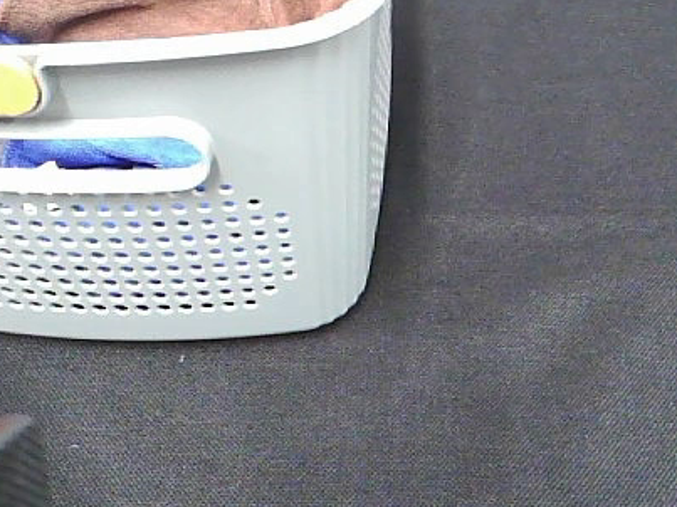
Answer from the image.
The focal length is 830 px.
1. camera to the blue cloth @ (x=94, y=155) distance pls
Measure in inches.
around 16.1 in
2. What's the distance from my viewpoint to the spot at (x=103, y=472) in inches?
around 15.2 in
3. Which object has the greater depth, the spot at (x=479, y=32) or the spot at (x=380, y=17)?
the spot at (x=479, y=32)
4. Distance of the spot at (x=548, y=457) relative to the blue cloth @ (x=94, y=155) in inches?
around 10.2 in
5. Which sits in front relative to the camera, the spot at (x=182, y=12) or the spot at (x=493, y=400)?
the spot at (x=493, y=400)
